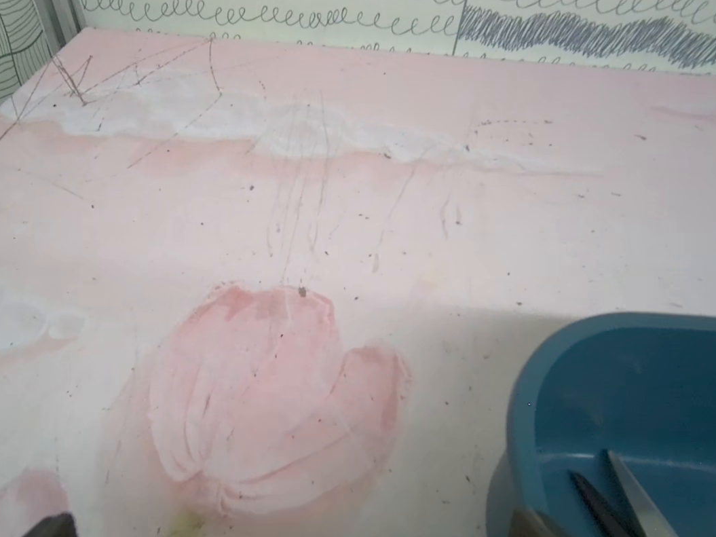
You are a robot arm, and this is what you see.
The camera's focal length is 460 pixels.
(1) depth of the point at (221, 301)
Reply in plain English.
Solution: It's about 22.5 centimeters away.
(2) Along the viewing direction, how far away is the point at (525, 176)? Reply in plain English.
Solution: Roughly 31.6 centimeters.
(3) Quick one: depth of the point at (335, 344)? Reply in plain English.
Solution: Depth: 21.5 centimeters.
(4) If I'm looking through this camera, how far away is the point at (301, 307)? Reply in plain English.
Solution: 22.6 centimeters.
